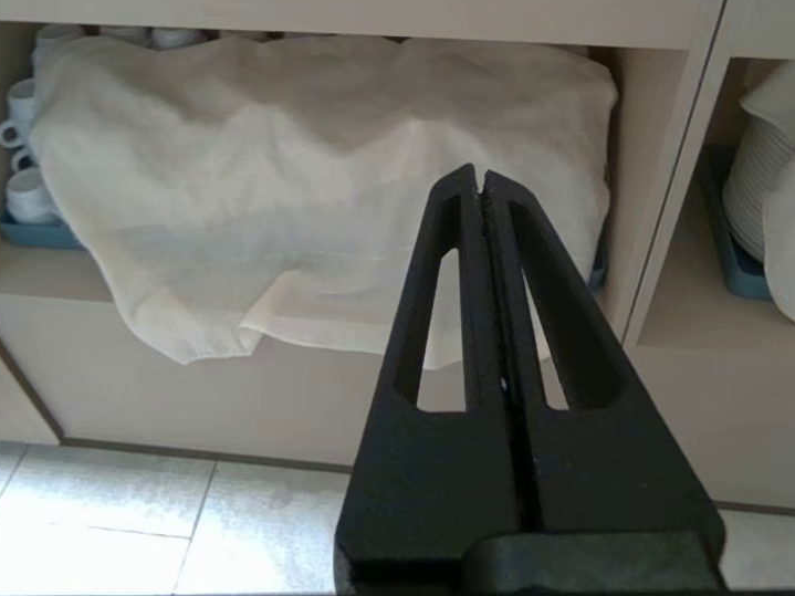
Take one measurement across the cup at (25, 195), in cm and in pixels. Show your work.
True size ≈ 7.2 cm
Edges: (15, 174), (39, 224)
Apparent size = sqrt((39 - 15)^2 + (224 - 174)^2) = 55 px
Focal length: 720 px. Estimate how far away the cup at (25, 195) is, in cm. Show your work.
Distance from the camera = focal length * true size / apparent size = 720 * 7.2 / 55 = 94.3 cm
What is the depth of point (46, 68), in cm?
92.1
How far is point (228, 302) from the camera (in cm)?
89.5
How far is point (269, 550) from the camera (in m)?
1.07
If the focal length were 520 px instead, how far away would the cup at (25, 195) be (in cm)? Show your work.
Distance from the camera = focal length * true size / apparent size = 520 * 7.2 / 55 = 68.1 cm
